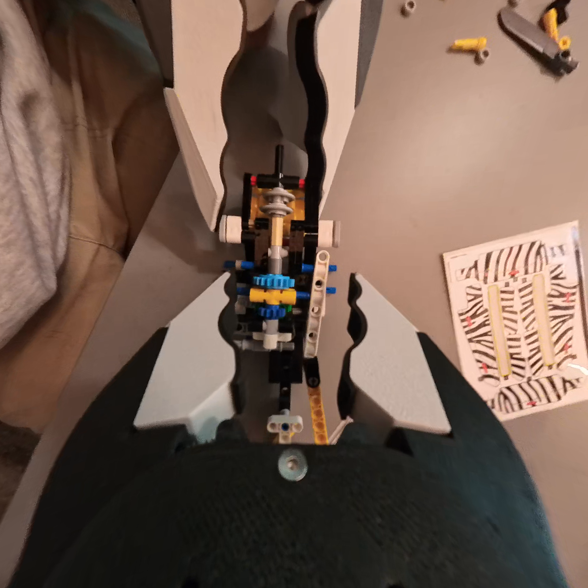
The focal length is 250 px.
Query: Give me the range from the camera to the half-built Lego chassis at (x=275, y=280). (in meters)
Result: Estimated at 0.126m.
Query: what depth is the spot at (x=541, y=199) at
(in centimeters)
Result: Maybe 18.3cm.
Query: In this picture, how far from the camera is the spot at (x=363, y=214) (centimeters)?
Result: I'd say 18.0cm.
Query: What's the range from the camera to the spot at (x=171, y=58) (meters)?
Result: Close to 0.089m.
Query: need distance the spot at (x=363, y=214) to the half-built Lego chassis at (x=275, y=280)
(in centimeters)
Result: Roughly 9.5cm.
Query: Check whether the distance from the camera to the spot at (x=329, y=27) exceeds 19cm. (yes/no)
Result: No.
